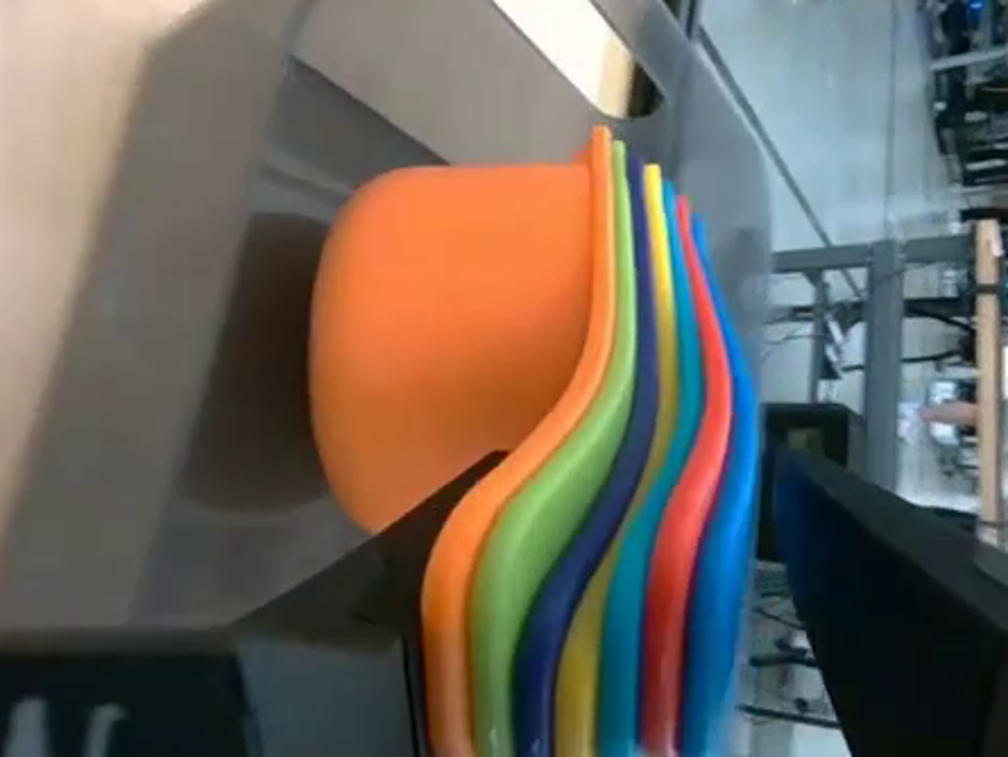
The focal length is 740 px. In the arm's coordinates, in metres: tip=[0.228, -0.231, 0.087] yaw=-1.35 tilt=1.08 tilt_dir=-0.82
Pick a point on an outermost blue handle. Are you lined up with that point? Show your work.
Outermost blue handle: pixel (741, 511)
Spot straight below the gripper: (251, 459)
Error right in the image ≈ -0.014 m (as if seen from straight overhead; perspective puts the point's pixel right of the landing spot)
Error up in the image ≈ -0.002 m
Image right, in the arm's axes = (cos(yaw), sin(yaw)) = (cos(-1.35), sin(-1.35)) = (0.219, -0.976)
Image up, in the arm's axes = (-sin(yaw), cos(yaw)) = (0.976, 0.219)
Move = error right · image right + error up · image up = -0.014 · (0.219, -0.976) + (-0.002) · (0.976, 0.219) = (-0.005, 0.013) m
Goal = tip + move = (0.228, -0.231) + (-0.005, 0.013) = (0.223, -0.218) m
Distance to move = √((-0.005)² + 0.013²) = 0.014 m
Lined up (within 0.02 m)? 0.014 < 0.02, so yes
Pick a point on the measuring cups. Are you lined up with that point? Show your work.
Measuring cups: pixel (460, 307)
Spot straight below the gripper: (251, 459)
Error right in the image ≈ -0.008 m (as if seen from straight overhead; perspective puts the point's pixel right of the landing spot)
Error up in the image ≈ 0.026 m
Image right, in the arm's axes = (cos(yaw), sin(yaw)) = (cos(-1.35), sin(-1.35)) = (0.219, -0.976)
Image up, in the arm's axes = (-sin(yaw), cos(yaw)) = (0.976, 0.219)
Move = error right · image right + error up · image up = -0.008 · (0.219, -0.976) + 0.026 · (0.976, 0.219) = (0.024, 0.014) m
Goal = tip + move = (0.228, -0.231) + (0.024, 0.014) = (0.252, -0.217) m
Distance to move = √(0.024² + 0.014²) = 0.028 m
Lined up (within 0.02 m)? 0.028 ≥ 0.02, so no
